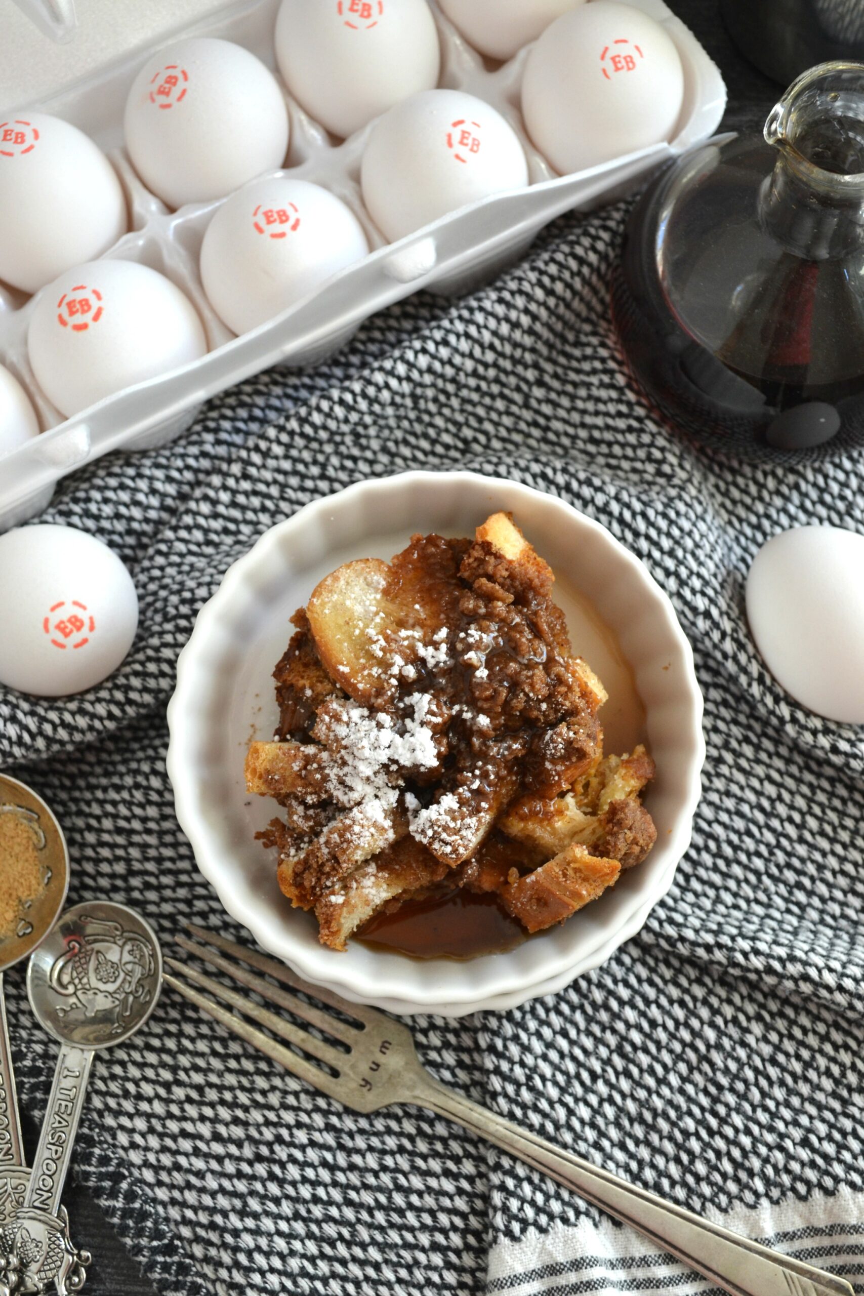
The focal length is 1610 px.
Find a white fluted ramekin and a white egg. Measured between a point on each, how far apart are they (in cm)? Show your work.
White fluted ramekin: pixel (250, 709), depth ~ 42.4 cm
White egg: pixel (109, 332), depth ~ 42.4 cm
Gap across the image ~ 10.6 cm
Depth gap = 42.4 - 42.4 = 0.0 cm
Total distance = sqrt(gap across the image**2 + depth gap**2) = sqrt(10.6**2 + 0.0**2) = 10.6 cm
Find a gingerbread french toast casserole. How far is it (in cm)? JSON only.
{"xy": [445, 743], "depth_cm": 38.1}
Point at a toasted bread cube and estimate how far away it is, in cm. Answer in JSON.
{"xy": [353, 628], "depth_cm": 38.9}
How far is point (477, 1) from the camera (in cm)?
45.7
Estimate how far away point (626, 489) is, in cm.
45.5
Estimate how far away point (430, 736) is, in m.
0.38
